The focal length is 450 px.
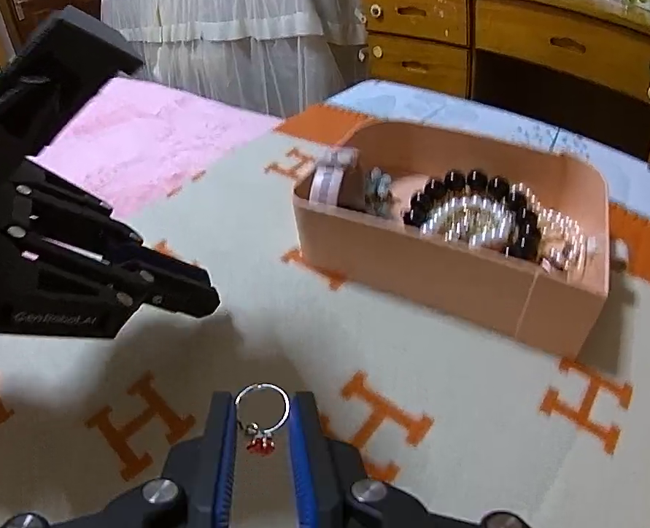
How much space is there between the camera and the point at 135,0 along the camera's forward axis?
5.355 ft

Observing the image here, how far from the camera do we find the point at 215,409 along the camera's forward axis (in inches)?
4.25

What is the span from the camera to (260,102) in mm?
1485

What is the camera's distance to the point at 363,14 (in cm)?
114.1

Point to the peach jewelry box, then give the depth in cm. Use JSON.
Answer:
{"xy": [492, 290], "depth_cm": 20.7}

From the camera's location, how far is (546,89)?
1030 millimetres

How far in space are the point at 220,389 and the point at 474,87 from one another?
111.1cm

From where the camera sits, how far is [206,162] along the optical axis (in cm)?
65.4

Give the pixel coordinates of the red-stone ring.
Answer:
(261,416)

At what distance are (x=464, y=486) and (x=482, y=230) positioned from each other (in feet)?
0.479

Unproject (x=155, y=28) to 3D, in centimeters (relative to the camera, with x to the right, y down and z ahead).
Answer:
(-68.2, -102.4, 161.6)

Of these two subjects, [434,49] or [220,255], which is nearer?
[220,255]

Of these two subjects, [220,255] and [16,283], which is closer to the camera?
[16,283]

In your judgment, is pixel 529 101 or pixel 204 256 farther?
pixel 529 101

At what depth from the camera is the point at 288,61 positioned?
1308 millimetres

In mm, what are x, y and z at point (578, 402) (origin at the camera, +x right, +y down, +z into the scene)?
(126, 64, 185)

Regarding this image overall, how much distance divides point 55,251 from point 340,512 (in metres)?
0.139

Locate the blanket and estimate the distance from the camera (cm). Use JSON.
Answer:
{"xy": [478, 443], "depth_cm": 17.8}

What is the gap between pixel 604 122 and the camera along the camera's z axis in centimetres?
94.7

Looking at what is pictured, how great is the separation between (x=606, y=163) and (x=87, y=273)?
0.422 metres
